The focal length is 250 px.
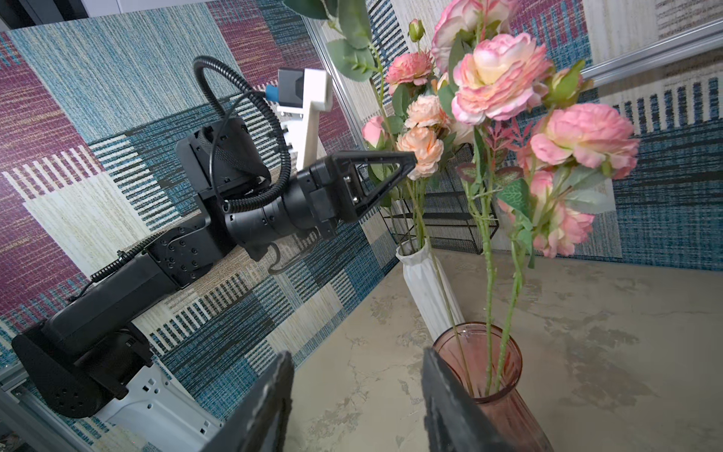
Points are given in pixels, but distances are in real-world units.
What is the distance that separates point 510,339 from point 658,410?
0.877 ft

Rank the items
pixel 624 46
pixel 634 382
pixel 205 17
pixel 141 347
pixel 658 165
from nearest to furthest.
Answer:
1. pixel 141 347
2. pixel 634 382
3. pixel 624 46
4. pixel 658 165
5. pixel 205 17

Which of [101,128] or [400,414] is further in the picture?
[101,128]

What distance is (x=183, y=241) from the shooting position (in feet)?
0.826

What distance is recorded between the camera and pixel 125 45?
1.922ft

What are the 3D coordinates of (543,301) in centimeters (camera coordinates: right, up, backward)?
(40.6, -16.0, -55.5)

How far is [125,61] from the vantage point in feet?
1.922

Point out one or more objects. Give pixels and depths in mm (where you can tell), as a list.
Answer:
- white ribbed vase [423, 282]: 495 mm
- pinkish glass vase [493, 391]
- pink flower spray [501, 77]: 191 mm

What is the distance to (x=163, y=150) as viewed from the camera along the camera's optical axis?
0.627 metres

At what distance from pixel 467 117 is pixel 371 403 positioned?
55.2 cm

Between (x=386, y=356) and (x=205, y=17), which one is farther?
(x=205, y=17)

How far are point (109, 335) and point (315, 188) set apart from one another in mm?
303

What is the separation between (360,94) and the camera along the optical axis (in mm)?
855

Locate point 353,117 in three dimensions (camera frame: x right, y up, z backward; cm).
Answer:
(-1.6, 35.8, -92.2)

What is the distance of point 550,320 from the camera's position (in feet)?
1.679

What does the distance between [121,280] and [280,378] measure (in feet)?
0.931

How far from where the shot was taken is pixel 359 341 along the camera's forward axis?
0.717m

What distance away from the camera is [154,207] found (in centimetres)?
61.8
